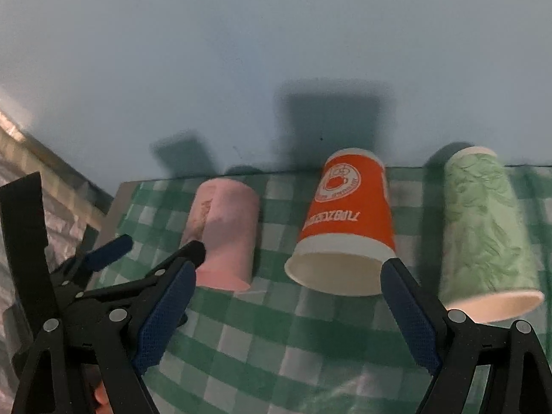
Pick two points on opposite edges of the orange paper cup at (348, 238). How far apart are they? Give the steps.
Actual span ≈ 12.3 cm
Endpoints: (327, 293), (380, 160)
Span in the image = √((380 - 327)² + (293 - 160)²) = 143 px
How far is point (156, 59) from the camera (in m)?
0.192
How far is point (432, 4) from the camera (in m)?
0.116
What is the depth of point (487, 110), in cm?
17.0
